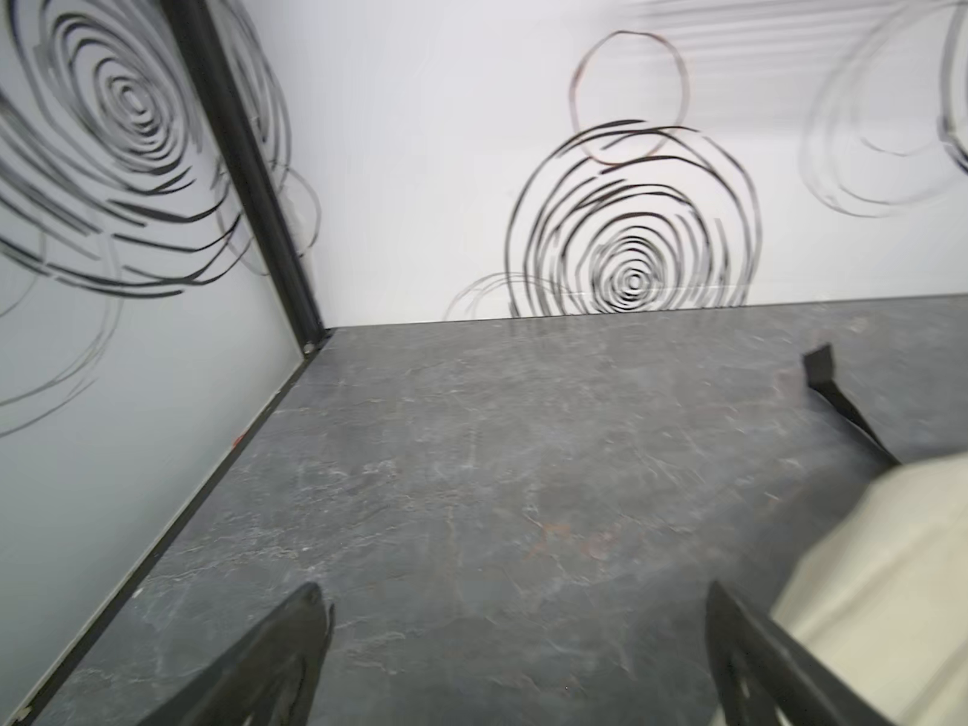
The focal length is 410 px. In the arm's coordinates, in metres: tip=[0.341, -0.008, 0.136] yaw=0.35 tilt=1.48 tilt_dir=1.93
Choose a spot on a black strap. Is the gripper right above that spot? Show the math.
Black strap: at (846, 408)
Going straight down, the gripper lands: below the picture
Gap right in the picture ≈ 0.262 m
Gap up in the picture ≈ 0.214 m
Picture right, in the arm's axes = (cos(yaw), sin(yaw)) = (cos(0.35), sin(0.35)) = (0.939, 0.343)
Picture up, in the arm's axes = (-sin(yaw), cos(yaw)) = (-0.343, 0.939)
Move = gap right × picture right + gap up × picture up = 0.262 × (0.939, 0.343) + 0.214 × (-0.343, 0.939) = (0.173, 0.291) m
Goal = tip + move = (0.341, -0.008) + (0.173, 0.291) = (0.514, 0.283) m
Distance to move = √(0.173² + 0.291²) = 0.339 m
Lined up (within 0.02 m)? 0.339 ≥ 0.02, so no
